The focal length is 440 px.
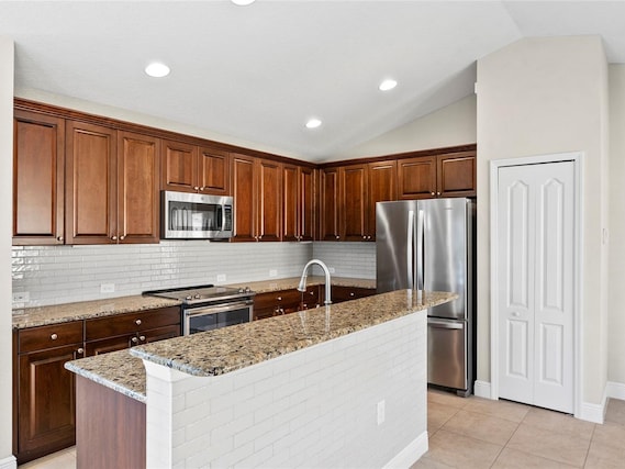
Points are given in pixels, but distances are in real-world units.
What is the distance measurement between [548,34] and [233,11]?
2.65 m

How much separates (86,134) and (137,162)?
0.46 metres

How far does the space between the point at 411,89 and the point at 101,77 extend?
9.13ft

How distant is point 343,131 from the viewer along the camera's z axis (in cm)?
516

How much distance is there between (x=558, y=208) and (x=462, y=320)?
130cm

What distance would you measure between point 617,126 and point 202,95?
379cm

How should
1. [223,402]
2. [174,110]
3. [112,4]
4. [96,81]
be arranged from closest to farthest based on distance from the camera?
1. [223,402]
2. [112,4]
3. [96,81]
4. [174,110]

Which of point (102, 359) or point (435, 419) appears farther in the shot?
point (435, 419)

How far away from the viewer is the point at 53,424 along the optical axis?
3.03 meters

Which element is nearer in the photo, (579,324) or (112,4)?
(112,4)

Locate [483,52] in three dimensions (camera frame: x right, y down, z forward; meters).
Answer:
(1.55, -1.65, 3.98)

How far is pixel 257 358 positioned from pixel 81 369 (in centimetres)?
89

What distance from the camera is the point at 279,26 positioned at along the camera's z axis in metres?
3.08

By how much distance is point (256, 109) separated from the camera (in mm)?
4275

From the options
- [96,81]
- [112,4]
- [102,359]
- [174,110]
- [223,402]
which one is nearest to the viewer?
[223,402]

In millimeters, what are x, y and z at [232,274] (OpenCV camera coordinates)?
(-907, 449, 5075)

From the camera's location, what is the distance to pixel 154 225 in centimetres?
393

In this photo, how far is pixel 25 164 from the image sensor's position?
3.13m

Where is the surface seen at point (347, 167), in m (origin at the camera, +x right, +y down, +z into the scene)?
(0.44, -0.83, 5.51)

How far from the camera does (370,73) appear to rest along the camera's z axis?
13.0 ft

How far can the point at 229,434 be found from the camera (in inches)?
65.3

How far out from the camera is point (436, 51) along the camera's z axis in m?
3.80

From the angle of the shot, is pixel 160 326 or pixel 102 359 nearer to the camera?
pixel 102 359
